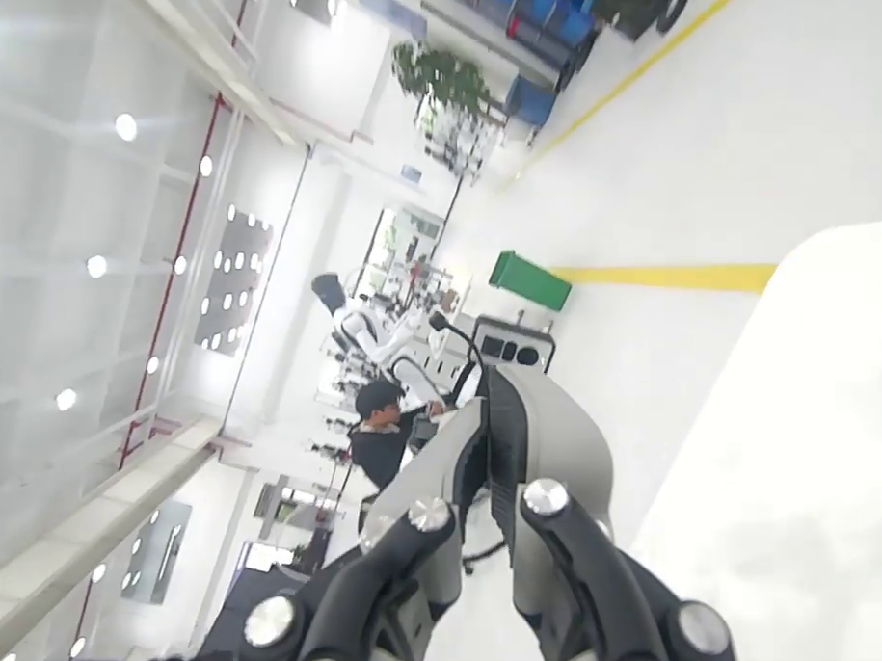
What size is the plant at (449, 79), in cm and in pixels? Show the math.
Actual span ≈ 111.6 cm
Endpoints: (392, 62), (487, 90)
Span in the image = √((487 − 392)² + (90 − 62)²) = 99 px
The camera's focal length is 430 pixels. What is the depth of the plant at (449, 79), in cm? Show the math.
Depth = focal length × actual span ÷ span in the image = 430 × 111.6 ÷ 99 = 484.7 cm
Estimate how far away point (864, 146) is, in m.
1.209
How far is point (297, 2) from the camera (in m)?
5.797
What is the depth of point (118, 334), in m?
5.756
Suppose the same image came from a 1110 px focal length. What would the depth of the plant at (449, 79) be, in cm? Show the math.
Depth = focal length × actual span ÷ span in the image = 1110 × 111.6 ÷ 99 = 1251.3 cm
